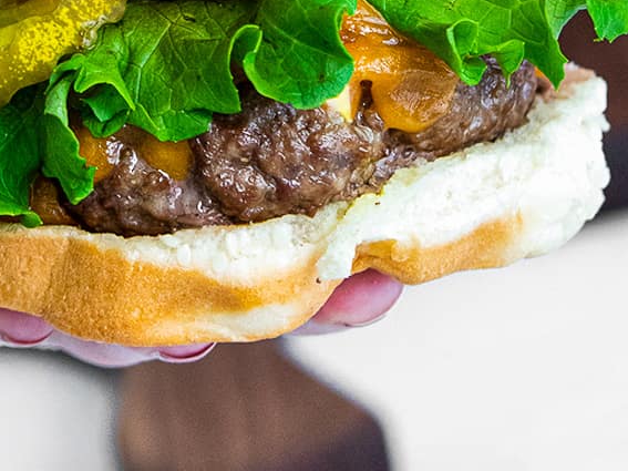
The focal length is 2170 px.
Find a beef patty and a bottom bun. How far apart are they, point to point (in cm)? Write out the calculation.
Beef patty: at (286, 161), depth ≈ 32.2 cm
Bottom bun: at (295, 247), depth ≈ 32.1 cm
Offset across the image ≈ 1.3 cm
Depth offset = 32.2 - 32.1 = 0.1 cm
Distance = √(offset across the image² + depth offset²) = √(1.3² + 0.1²) = 1.3 cm
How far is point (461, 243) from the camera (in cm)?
32.6
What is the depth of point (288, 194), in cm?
32.2
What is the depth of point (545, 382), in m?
0.419
